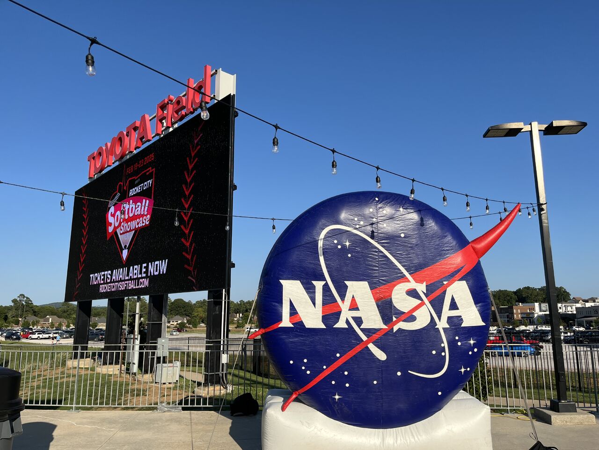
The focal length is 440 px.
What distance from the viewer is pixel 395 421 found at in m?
5.13

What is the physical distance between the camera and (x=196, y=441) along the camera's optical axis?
652 centimetres

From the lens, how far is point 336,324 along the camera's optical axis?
16.9ft

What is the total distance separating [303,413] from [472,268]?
270 centimetres

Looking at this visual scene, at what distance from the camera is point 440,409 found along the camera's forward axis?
209 inches

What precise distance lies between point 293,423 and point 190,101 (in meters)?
12.2

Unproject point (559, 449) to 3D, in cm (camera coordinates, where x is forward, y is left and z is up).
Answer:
(610, -362, -312)

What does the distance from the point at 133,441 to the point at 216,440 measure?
4.08 feet

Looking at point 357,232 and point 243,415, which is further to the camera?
point 243,415

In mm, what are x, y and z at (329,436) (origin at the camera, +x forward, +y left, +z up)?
(5078, -350, -2445)

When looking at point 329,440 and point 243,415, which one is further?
point 243,415

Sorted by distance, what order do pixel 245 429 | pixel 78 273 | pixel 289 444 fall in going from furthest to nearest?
pixel 78 273 → pixel 245 429 → pixel 289 444

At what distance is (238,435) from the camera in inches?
267

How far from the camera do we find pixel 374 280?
526 centimetres

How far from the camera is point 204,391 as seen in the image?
11.6m

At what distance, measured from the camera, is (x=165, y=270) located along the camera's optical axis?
45.6 ft

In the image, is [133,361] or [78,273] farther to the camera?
[78,273]

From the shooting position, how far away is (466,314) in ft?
17.3

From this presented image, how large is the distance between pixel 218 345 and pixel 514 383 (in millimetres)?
11564

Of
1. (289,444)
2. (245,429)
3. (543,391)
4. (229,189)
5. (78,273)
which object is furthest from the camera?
(78,273)

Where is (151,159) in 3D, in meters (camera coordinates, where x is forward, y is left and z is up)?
(16.02, 5.42, 2.40)

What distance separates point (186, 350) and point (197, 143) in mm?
6361

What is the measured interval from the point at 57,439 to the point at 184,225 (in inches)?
289
